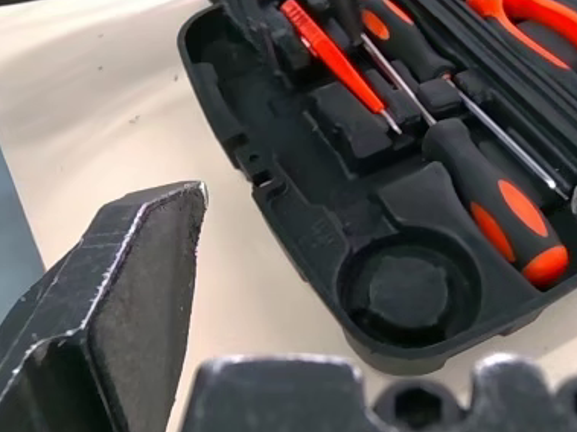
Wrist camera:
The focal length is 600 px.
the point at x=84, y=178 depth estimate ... 325 mm
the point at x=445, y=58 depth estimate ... 319 mm
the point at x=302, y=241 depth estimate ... 257 mm
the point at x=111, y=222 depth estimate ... 77 mm
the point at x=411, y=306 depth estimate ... 239 mm
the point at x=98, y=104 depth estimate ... 358 mm
